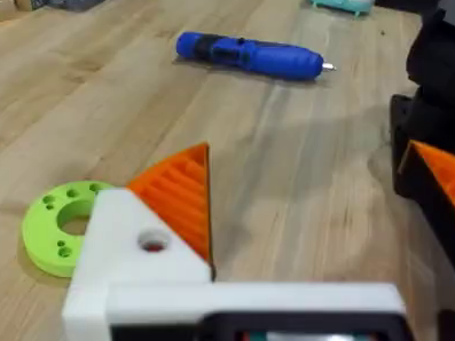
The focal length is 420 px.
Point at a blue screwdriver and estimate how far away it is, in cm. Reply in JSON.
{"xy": [275, 60], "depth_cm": 55.9}
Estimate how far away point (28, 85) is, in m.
0.509
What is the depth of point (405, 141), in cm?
46.3
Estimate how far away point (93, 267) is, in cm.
12.3
